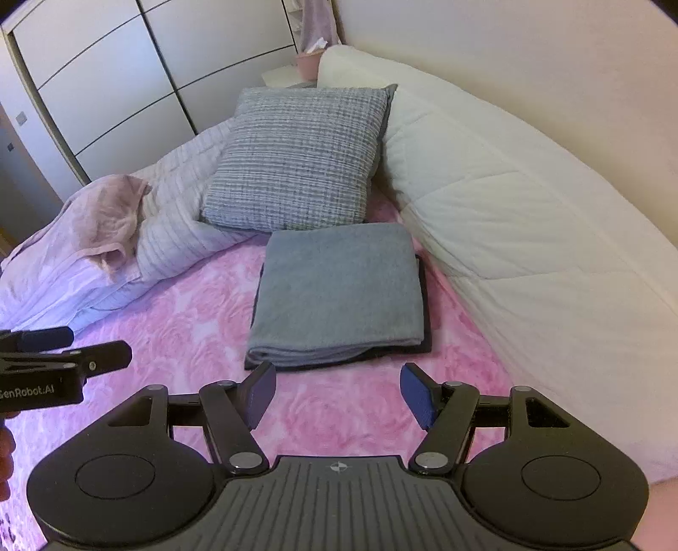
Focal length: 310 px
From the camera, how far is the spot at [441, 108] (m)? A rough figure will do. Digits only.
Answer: 0.50
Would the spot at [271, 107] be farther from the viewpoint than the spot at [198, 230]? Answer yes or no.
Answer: no
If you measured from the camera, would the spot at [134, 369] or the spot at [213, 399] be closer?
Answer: spot at [213, 399]
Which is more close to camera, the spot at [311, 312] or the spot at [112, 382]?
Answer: spot at [311, 312]
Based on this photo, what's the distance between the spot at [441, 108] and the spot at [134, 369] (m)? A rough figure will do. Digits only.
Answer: 0.86
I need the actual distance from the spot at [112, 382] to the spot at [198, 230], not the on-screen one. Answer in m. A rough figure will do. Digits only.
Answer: 0.44
